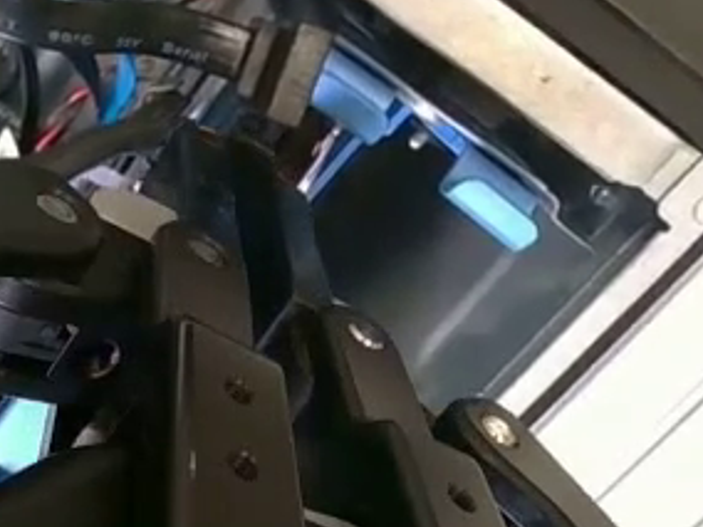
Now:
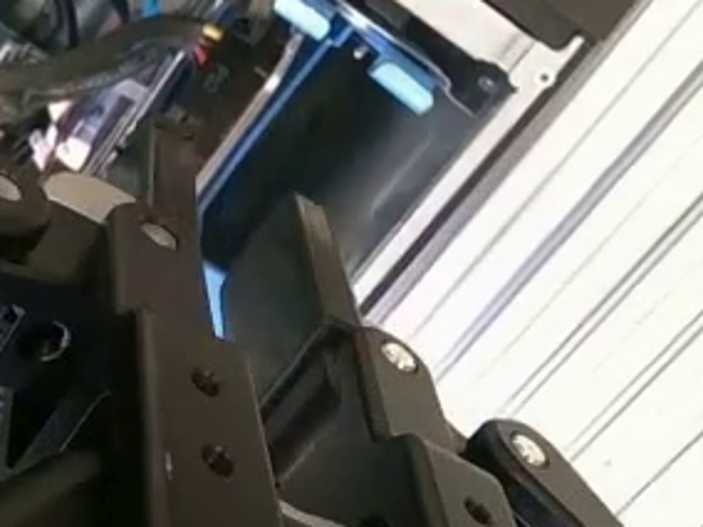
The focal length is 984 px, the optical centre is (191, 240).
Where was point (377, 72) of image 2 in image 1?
[454, 191]
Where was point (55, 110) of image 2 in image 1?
hidden
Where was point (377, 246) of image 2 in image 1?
hidden
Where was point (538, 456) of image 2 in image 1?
on the gripper
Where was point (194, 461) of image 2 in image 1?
on the gripper
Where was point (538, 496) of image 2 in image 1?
on the gripper
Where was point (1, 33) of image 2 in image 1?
out of view
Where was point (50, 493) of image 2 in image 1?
on the gripper
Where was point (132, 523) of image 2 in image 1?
on the gripper
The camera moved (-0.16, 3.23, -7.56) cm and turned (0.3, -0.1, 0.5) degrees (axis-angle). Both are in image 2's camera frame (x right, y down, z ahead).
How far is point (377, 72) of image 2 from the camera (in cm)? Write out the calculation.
Match in image 1: (454, 191)
Lens distortion: small
Corrected for the turn = (454, 191) rotated by (-0.3, 0.1, -0.5) degrees = (455, 194)
Shift in y = 194 - 72 = 122 px
Pixels from centre = 194 - 240 = -46 px
Depth = (focal length * move down - pixels from centre * move ahead) / shift = (984 * 3.23 - (-46) * (-7.56)) / 122 = (3178.32 - 347.76) / 122 = 2830.56 / 122 = 23.2 cm
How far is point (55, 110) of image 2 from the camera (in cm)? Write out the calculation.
Match in image 1: hidden, so can't triangulate
Estimated depth: about 33.0 cm
